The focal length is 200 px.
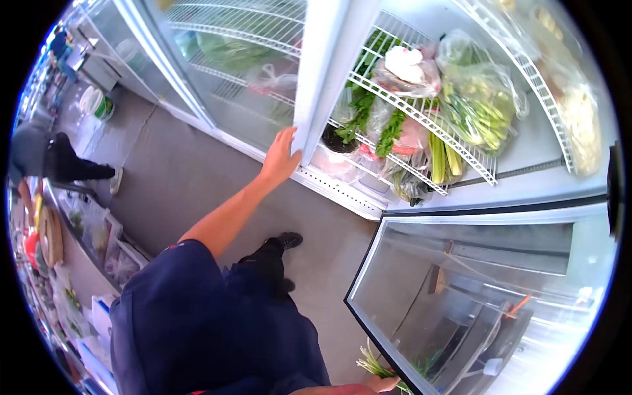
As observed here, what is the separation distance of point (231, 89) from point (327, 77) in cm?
64.5

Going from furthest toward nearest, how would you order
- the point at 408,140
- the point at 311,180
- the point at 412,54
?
the point at 311,180 > the point at 408,140 > the point at 412,54

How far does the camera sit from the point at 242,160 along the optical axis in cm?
141.1

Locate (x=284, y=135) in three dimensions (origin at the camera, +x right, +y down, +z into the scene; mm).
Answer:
(-72, -134, 468)

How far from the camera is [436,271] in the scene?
4.708ft

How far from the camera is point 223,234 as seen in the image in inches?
14.00

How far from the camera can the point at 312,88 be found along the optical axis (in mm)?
394

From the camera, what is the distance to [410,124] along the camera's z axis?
0.54 m

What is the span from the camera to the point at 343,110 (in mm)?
547

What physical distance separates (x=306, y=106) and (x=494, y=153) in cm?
52.5

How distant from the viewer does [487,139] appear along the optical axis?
0.35 m

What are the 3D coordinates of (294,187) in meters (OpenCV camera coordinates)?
(-0.133, -0.032, 1.375)

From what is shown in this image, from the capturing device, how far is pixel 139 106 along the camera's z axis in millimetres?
1330

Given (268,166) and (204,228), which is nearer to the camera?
(204,228)

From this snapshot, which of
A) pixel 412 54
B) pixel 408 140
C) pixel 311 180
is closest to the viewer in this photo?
pixel 412 54

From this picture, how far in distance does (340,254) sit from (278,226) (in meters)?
0.51

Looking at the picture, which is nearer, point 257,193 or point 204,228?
point 204,228

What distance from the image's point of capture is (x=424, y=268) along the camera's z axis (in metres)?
1.38

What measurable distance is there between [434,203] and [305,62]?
699mm

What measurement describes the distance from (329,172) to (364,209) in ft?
1.32

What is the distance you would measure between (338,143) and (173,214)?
166.8 centimetres

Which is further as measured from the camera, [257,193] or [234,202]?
[257,193]

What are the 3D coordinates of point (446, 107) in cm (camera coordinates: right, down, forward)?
(31.0, -19.9, 37.3)
